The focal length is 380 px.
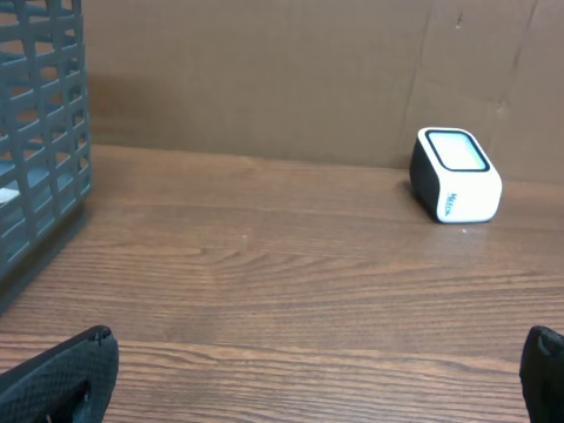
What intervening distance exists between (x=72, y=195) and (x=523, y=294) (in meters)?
0.458

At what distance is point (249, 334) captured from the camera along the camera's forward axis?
311 millimetres

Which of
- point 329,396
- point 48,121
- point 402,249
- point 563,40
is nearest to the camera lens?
point 329,396

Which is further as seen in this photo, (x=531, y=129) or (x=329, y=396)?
(x=531, y=129)

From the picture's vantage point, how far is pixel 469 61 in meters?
0.533

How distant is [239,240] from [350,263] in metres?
0.123

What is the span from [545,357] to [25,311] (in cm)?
36.3

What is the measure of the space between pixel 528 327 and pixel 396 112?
0.364 meters

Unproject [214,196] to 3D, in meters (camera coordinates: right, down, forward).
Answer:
(-0.086, -0.019, 0.504)

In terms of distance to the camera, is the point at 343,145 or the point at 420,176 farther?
the point at 343,145

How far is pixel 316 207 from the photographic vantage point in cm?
49.4

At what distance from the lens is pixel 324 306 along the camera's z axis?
34.2 cm

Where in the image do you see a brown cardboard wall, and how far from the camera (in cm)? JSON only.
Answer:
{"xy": [288, 71], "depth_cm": 56.2}

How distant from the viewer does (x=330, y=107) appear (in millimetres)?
583

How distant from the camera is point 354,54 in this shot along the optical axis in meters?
0.542

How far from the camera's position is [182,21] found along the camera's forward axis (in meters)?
0.540

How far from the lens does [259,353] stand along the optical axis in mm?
295

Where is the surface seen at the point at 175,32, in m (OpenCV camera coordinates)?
(-0.148, -0.251, 0.547)
